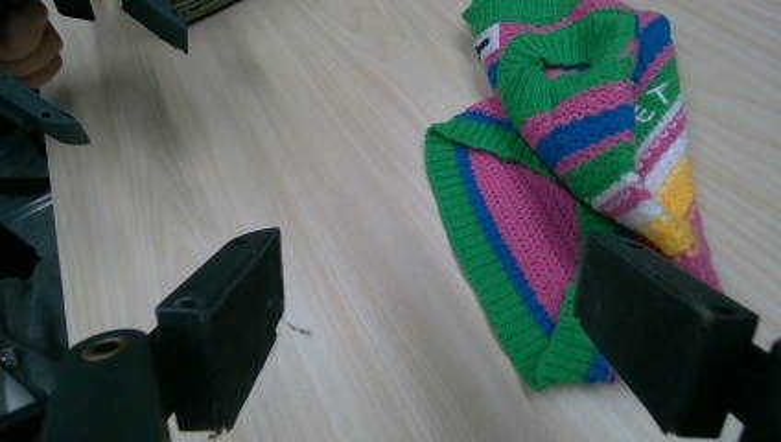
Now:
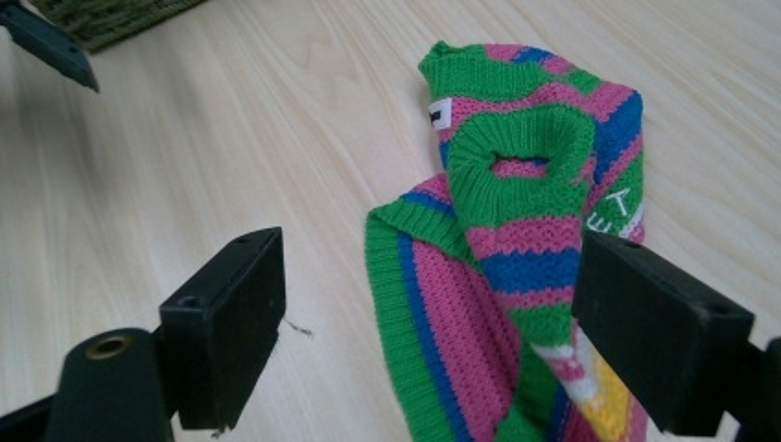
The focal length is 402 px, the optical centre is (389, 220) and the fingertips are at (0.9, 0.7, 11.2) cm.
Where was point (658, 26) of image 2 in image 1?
out of view
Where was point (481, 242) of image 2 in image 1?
[538, 126]
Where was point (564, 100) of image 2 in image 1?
[603, 6]
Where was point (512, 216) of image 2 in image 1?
[566, 95]
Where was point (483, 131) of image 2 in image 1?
[530, 45]
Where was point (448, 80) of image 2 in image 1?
[494, 11]
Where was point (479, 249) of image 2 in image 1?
[537, 133]
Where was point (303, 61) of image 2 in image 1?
[354, 26]
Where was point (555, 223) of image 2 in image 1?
[608, 88]
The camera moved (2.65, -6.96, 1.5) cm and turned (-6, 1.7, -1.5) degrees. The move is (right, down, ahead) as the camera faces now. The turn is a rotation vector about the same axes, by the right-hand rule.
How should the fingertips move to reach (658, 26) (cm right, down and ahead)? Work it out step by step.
Match in image 1: out of view, so can't triangulate
Depth ≈ 23.4 cm
Right of the camera ≈ 15.8 cm
Down from the camera ≈ -11.4 cm
From the fingertips = (right, down, depth) − fingertips = (15.8, -11.4, 23.4) − (0.9, 0.7, 11.2) = (14.9, -12.1, 12.2) cm
Would closing now pinch that exact spot? no
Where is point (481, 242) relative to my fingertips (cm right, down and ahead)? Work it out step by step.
Match in image 1: (538, 126)
Lens distortion: small
Without the rotation = (538, 126) rotated by (6, -1.7, 1.5) degrees = (532, 86)
Shift in y = 86 − 242 = -156 px
Pixels from centre = 86 − 220 = -134 px
Depth = (focal length × move down − pixels from centre × move ahead) ÷ shift = (402 × (-6.96) − (-134) × 1.5) ÷ (-156) = (-2797.92 − (-201)) ÷ (-156) = -2596.92 ÷ (-156) = 16.6 cm
Right of the camera = (x − centre x) × depth ÷ focal length = (481 − 389) × 16.6 ÷ 402 = 3.8 cm
Down from the camera = (y − centre y) × depth ÷ focal length = (242 − 220) × 16.6 ÷ 402 = 0.9 cm
From the fingertips = (right, down, depth) − fingertips = (3.8, 0.9, 16.6) − (0.9, 0.7, 11.2) = (2.9, 0.2, 5.4) cm
Would closing now pinch that exact spot? no
